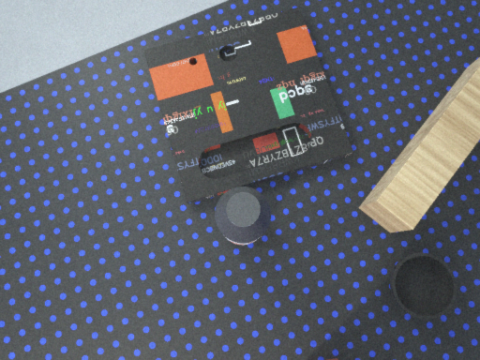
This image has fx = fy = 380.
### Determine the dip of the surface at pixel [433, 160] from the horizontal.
0 deg

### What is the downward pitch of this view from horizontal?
79 deg

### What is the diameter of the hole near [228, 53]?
2 cm

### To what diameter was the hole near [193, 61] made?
1 cm

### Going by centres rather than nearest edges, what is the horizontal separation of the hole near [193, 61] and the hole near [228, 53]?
5 cm

